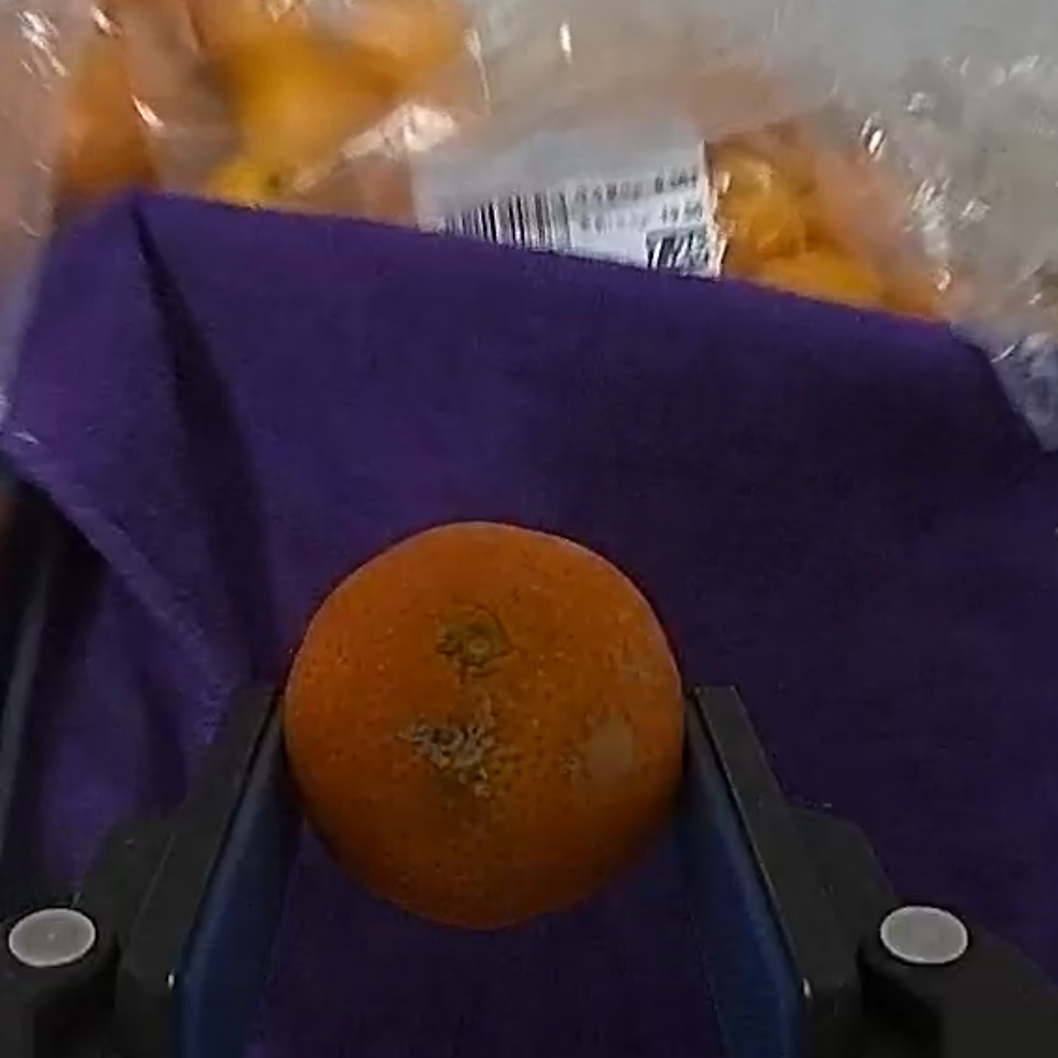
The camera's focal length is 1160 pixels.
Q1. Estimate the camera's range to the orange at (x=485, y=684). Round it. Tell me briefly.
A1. From the lens, the orange at (x=485, y=684) is about 0.10 m away.

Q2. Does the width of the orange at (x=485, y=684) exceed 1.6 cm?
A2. Yes.

